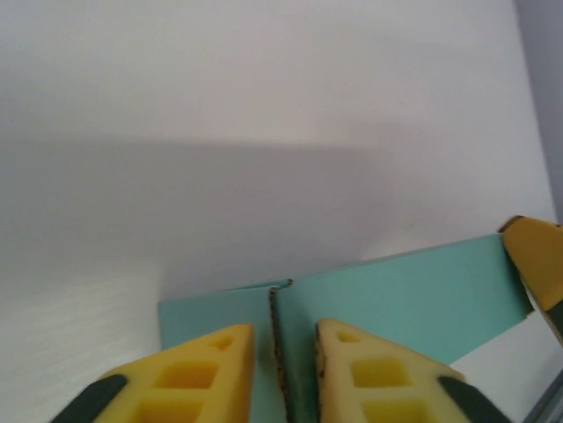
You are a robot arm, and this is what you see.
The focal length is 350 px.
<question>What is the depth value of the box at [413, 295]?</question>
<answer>4.8 in</answer>
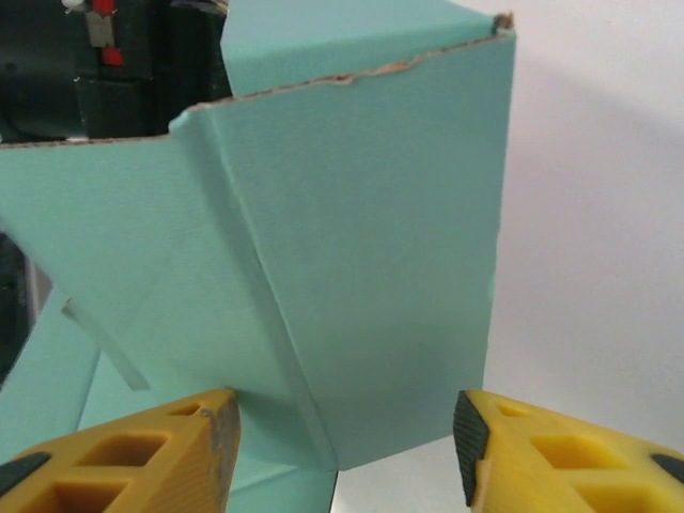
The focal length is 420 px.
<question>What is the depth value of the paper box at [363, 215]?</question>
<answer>2.8 in</answer>
